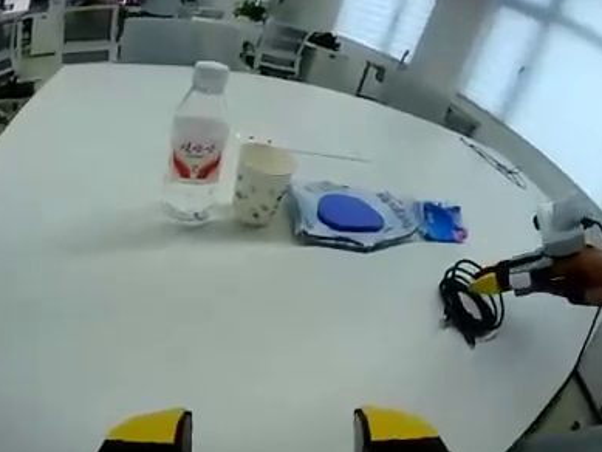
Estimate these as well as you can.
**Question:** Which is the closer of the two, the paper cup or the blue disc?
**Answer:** the paper cup

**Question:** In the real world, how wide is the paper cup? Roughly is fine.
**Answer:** ~6 cm

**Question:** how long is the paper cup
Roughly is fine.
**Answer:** ~9 cm

